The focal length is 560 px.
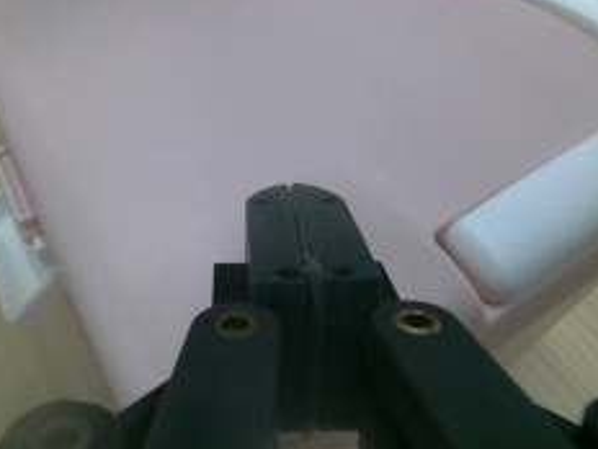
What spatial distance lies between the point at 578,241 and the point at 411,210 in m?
0.041

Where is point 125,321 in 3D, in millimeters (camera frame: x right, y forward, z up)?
(-30, 95, -17)

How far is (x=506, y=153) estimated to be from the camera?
126 millimetres

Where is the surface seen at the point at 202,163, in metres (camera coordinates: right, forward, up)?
(-0.021, 0.121, 0.013)

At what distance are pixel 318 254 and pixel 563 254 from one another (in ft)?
0.194

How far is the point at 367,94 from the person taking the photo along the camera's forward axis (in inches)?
5.04

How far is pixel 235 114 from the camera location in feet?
0.432

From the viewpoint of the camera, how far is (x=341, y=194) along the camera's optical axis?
0.351 feet

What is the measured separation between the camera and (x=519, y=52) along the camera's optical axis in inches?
5.49

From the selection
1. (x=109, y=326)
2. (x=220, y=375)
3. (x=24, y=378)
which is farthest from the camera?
(x=24, y=378)

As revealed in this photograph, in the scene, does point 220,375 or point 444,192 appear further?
point 444,192

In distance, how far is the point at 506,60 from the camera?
13.9 centimetres

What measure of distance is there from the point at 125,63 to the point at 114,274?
77 millimetres

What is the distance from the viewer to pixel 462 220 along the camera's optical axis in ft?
0.323

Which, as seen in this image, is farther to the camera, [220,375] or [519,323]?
[519,323]

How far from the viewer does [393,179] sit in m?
0.106

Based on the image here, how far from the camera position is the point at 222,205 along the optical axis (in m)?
0.111

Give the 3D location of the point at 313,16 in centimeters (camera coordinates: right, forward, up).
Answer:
(0.4, 15.5, 5.8)

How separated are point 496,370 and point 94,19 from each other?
151 mm

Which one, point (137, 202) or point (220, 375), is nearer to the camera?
point (220, 375)

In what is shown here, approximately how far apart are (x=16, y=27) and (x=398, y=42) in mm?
114

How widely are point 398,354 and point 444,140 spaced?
57 mm

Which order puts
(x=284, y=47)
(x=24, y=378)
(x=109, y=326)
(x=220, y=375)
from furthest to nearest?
1. (x=24, y=378)
2. (x=284, y=47)
3. (x=109, y=326)
4. (x=220, y=375)
